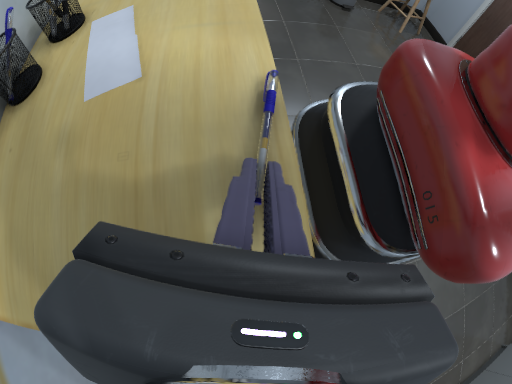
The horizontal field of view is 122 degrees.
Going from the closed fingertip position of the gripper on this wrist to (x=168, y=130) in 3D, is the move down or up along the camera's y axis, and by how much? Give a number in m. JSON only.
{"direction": "up", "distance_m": 0.047}

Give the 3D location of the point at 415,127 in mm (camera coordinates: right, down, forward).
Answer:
(178, -72, 220)

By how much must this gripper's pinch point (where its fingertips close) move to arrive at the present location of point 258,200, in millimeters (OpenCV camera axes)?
(-2, 24, -8)

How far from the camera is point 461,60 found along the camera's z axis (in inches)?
8.17

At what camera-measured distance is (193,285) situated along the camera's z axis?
0.062 metres

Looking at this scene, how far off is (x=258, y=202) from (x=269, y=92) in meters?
0.115

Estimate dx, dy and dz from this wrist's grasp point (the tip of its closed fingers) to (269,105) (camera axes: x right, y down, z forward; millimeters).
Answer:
(9, -68, 17)

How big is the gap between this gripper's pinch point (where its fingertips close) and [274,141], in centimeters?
4.9

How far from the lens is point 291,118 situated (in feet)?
3.670

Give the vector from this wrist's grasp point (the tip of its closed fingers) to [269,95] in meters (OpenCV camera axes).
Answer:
(0.010, -0.080, 0.021)

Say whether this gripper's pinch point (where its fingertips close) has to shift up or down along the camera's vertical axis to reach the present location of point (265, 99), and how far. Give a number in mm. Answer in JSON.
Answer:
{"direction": "up", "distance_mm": 77}

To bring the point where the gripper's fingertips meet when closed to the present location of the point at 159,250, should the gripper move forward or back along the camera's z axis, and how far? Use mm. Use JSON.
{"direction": "back", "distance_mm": 137}

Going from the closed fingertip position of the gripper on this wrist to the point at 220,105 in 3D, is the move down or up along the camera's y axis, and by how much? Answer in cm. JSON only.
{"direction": "up", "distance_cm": 7.6}

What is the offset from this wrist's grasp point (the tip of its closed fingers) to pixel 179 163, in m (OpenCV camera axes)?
(-0.078, -0.011, 0.017)

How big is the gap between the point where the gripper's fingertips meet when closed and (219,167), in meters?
0.044

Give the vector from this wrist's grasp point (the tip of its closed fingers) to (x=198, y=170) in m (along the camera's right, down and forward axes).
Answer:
(-0.059, -0.004, 0.017)

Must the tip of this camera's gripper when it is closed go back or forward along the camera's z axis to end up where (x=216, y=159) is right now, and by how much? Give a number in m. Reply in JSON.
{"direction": "forward", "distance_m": 0.021}

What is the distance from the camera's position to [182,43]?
268 mm
